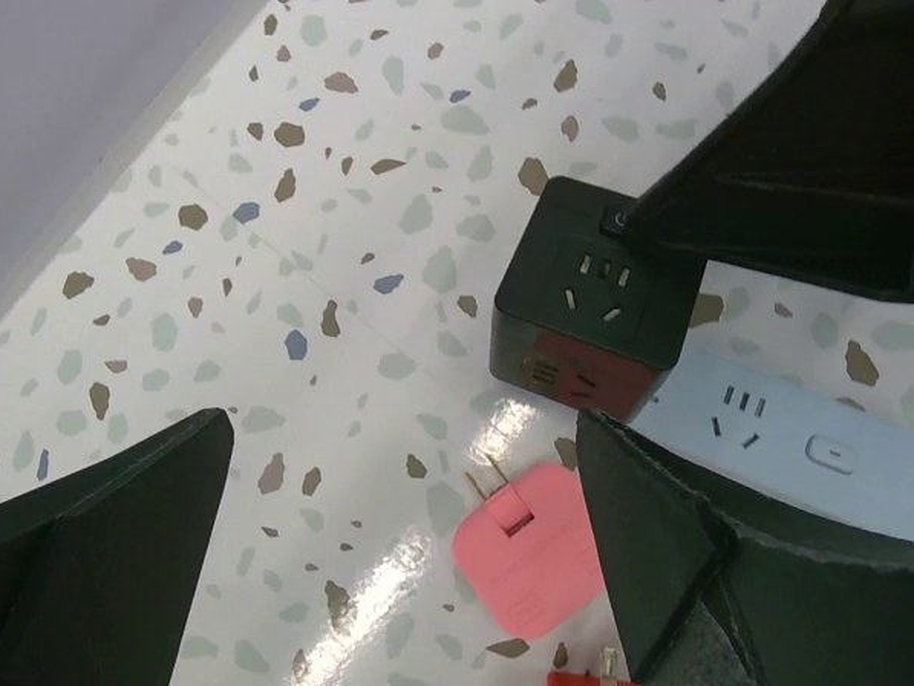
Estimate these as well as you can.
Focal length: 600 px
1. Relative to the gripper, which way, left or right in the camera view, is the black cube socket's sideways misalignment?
right
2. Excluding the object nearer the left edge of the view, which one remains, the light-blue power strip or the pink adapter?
the light-blue power strip
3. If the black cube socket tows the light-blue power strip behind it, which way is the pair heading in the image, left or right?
left
